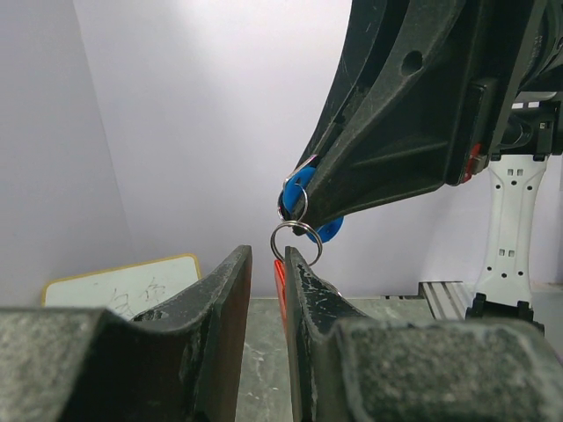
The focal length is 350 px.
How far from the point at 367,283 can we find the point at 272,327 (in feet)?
0.84

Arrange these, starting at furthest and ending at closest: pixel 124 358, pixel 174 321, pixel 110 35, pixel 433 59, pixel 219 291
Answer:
pixel 110 35 → pixel 433 59 → pixel 219 291 → pixel 174 321 → pixel 124 358

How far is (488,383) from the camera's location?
0.03m

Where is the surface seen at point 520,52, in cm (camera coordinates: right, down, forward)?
(8.7, -5.9, 12.3)

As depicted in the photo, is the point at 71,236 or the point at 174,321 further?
the point at 71,236

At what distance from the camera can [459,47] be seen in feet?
0.41

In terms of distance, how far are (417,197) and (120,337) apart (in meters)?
0.76

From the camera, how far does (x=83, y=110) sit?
744 millimetres

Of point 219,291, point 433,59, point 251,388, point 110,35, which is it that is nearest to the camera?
point 219,291

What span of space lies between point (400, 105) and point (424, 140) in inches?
0.92

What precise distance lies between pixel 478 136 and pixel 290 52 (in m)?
0.61

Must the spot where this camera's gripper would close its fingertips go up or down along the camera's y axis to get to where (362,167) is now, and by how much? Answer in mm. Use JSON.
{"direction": "up", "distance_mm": 38}

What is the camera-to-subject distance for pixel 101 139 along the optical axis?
2.610 ft

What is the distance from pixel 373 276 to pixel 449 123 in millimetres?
699

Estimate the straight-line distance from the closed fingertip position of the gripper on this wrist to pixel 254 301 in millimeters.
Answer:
677

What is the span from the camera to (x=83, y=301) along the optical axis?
0.66 m

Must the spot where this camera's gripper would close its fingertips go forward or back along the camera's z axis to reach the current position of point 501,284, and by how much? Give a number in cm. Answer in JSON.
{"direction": "forward", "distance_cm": 28.4}

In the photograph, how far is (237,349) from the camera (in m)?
0.10

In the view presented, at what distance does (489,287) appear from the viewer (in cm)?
44.2

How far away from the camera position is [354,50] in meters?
0.14

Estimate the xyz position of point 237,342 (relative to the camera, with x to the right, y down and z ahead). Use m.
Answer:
(-0.012, 0.037, 0.098)

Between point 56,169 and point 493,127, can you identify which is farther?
point 56,169

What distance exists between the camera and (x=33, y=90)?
63.6 cm

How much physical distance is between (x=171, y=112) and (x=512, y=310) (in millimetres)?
719

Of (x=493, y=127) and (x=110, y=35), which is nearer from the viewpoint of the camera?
(x=493, y=127)

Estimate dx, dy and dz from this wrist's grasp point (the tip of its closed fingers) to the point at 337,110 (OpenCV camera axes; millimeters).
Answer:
(23, -63, -3)

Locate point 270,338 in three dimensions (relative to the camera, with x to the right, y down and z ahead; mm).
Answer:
(-19, 240, 664)
